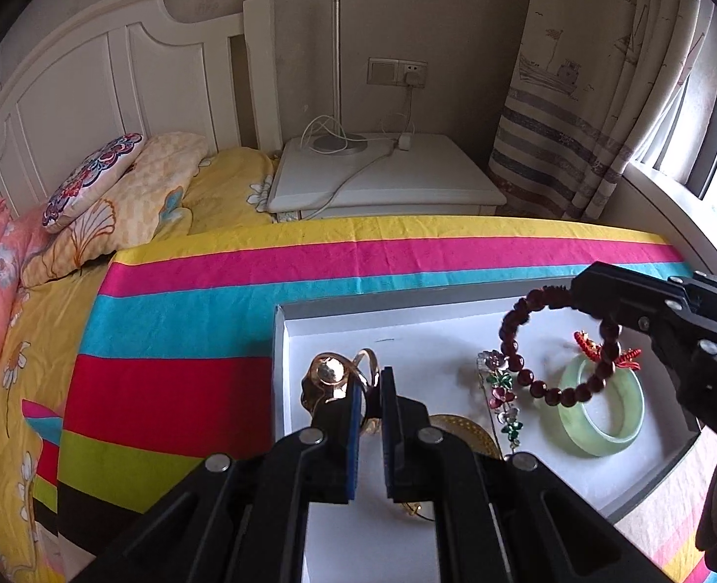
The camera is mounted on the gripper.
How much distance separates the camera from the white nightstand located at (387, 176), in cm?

~64.6 centimetres

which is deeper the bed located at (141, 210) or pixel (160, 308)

The bed located at (141, 210)

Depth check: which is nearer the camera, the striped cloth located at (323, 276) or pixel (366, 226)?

The striped cloth located at (323, 276)

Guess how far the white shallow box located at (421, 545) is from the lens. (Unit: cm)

~10.9 centimetres

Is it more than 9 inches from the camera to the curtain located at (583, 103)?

Yes

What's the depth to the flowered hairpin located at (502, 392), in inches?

~6.2 inches

